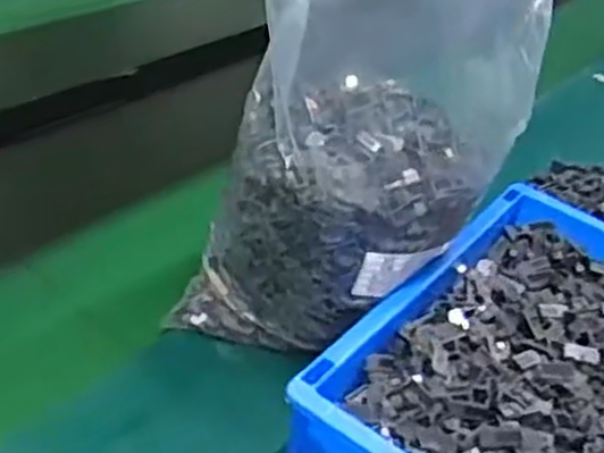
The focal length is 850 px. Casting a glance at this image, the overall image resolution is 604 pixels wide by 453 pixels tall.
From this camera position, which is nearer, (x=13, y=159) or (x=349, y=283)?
(x=349, y=283)

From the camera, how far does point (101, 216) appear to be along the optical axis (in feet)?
2.270

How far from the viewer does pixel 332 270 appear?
0.509 m

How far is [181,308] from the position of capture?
584 mm

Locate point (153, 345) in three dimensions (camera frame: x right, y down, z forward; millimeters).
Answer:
(-101, 80, 581)

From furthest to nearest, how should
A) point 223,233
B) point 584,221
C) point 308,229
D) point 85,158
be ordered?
point 85,158 → point 584,221 → point 223,233 → point 308,229

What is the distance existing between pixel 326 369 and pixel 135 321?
177mm

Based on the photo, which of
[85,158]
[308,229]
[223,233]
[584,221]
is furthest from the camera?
[85,158]

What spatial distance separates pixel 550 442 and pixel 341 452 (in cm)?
12.3

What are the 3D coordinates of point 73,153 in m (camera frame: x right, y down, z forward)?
(-0.198, -0.063, 0.729)

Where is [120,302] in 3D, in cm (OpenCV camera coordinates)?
(-13.1, 5.5, 61.6)

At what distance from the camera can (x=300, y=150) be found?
48.1cm

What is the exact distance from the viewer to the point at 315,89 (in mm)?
570

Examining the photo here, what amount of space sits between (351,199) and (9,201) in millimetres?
348

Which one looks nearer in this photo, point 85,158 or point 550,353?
point 550,353

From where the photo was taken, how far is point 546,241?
646mm

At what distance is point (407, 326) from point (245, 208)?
5.01 inches

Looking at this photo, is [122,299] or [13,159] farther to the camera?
[13,159]

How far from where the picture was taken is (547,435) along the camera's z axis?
497 mm

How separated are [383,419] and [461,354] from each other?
0.241ft

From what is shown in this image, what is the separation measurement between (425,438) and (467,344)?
0.082 m

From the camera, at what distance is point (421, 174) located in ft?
1.702

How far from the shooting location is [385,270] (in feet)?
1.674
